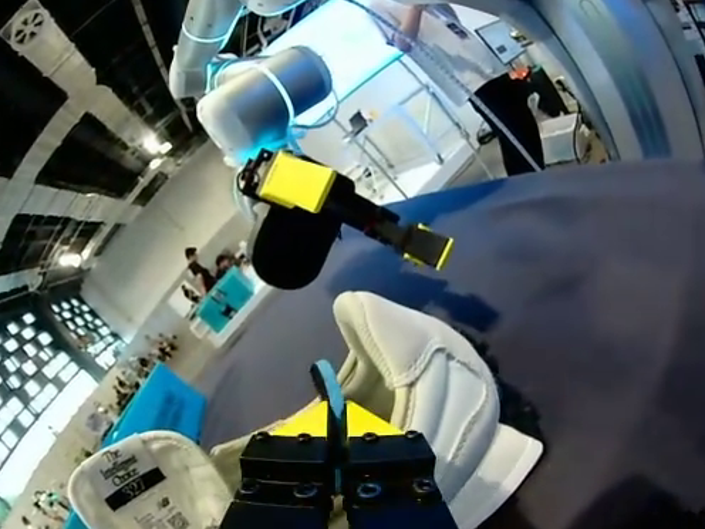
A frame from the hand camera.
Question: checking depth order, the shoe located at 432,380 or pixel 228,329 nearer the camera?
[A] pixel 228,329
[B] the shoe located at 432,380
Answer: B

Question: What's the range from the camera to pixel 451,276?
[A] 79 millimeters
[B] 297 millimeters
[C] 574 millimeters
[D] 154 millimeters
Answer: B

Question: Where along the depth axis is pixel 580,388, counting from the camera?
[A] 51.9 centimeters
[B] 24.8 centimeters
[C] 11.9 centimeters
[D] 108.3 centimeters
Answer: C

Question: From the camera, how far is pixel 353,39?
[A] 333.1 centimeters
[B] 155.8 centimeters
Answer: B

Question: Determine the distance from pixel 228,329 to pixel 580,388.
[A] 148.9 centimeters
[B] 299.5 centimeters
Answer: A

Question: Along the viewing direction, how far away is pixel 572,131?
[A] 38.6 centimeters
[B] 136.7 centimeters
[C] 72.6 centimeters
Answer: B

